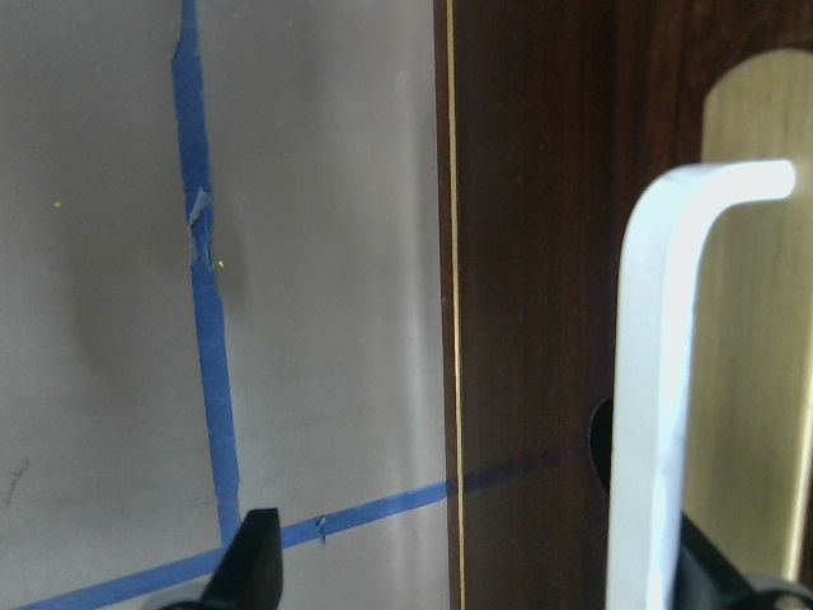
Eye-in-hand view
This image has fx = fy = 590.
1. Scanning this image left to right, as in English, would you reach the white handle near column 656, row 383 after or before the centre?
after
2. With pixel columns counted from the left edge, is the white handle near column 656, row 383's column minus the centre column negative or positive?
positive
